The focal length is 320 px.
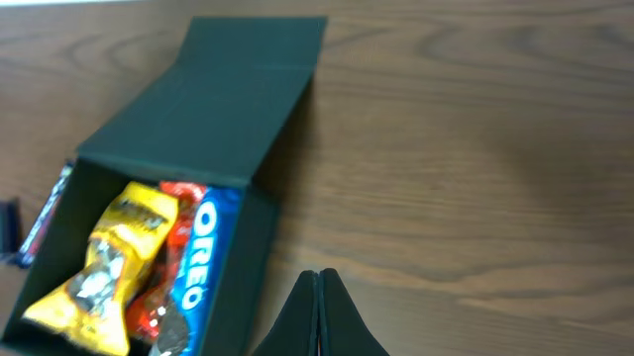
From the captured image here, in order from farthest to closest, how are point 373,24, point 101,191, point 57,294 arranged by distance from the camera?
1. point 373,24
2. point 101,191
3. point 57,294

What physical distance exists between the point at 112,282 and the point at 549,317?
381 millimetres

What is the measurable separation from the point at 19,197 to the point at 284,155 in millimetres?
379

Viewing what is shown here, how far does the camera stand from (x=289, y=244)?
325 millimetres

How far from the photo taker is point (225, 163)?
0.280 m

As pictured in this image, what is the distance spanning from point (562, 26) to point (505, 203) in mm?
199

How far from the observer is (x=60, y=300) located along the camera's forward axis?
0.301 m

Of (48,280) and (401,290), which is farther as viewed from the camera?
(48,280)

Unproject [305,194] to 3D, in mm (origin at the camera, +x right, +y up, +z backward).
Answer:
(-9, -19, -338)

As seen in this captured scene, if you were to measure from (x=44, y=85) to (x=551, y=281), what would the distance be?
691 millimetres

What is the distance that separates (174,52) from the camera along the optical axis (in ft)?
1.459

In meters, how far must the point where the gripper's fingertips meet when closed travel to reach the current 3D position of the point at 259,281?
0.237

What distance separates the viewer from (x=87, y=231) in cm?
34.3

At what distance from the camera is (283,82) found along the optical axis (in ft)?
1.186

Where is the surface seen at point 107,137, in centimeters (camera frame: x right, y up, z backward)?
(-21.1, 3.9, -32.6)

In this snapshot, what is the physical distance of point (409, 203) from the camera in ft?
1.016

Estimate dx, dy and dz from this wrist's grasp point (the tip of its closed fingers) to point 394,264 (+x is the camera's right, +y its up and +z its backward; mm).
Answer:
(75, -47, -202)

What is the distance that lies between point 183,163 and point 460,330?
278 mm

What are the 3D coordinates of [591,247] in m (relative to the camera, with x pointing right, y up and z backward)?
(0.231, -0.059, -0.264)

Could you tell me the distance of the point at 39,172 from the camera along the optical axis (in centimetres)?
43.8

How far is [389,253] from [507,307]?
0.104m

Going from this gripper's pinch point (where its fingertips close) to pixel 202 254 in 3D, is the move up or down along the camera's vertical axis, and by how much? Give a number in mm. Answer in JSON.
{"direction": "down", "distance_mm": 30}

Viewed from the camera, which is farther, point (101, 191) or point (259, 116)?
point (101, 191)

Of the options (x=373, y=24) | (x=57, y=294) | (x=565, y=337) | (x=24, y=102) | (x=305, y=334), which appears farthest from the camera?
(x=24, y=102)

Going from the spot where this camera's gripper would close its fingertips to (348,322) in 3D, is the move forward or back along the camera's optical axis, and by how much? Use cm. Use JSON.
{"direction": "back", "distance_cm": 2.9}

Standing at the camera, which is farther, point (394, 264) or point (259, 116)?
point (259, 116)

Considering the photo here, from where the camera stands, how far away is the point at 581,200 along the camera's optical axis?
27.6 cm
